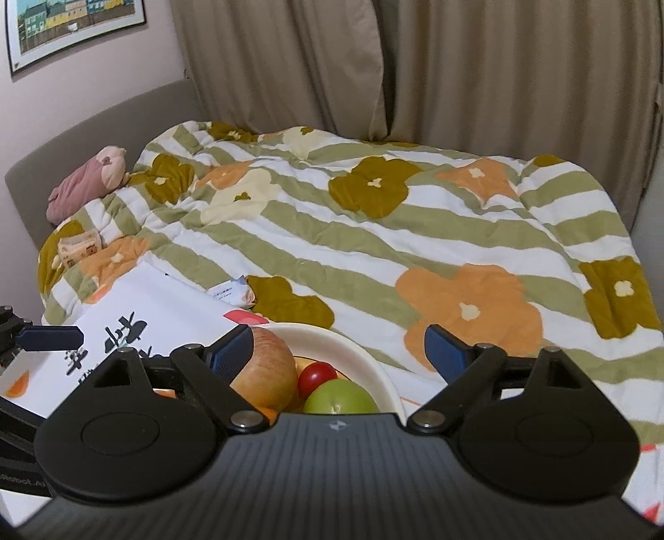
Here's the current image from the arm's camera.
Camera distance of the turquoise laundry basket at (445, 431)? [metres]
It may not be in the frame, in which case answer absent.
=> absent
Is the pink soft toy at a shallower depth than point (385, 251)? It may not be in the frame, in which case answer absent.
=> No
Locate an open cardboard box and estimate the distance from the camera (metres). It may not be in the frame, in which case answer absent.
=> absent
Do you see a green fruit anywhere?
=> Yes
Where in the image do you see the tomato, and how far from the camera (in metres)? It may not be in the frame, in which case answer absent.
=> (316, 376), 0.225 m
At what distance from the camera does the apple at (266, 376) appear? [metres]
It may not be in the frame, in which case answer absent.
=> 0.198 m
